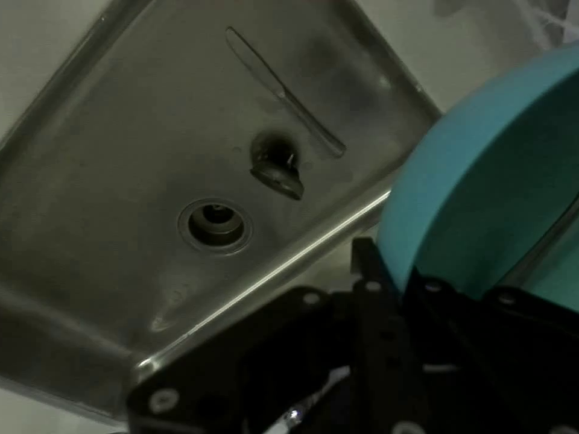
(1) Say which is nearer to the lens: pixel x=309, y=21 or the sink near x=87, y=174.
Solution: Pixel x=309, y=21 and the sink near x=87, y=174 differ in depth, and the closer of them is pixel x=309, y=21.
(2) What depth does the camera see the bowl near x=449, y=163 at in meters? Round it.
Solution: The bowl near x=449, y=163 is at a depth of 0.13m.
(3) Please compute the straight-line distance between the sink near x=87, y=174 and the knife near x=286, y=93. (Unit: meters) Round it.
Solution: The actual distance between the sink near x=87, y=174 and the knife near x=286, y=93 is close to 0.30m.
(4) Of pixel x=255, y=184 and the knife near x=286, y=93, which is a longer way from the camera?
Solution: In this photo, of pixel x=255, y=184 and the knife near x=286, y=93, the more distant one is pixel x=255, y=184.
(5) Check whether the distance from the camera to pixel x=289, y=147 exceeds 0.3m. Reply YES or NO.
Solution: YES
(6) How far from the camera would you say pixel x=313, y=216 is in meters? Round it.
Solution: The distance between the lens and pixel x=313, y=216 is 0.68m.
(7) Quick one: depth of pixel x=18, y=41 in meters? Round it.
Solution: The estimated depth of pixel x=18, y=41 from the camera is 0.37m.
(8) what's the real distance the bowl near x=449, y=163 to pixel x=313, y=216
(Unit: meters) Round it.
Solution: Measured point to point, the bowl near x=449, y=163 and pixel x=313, y=216 are 0.55m apart.
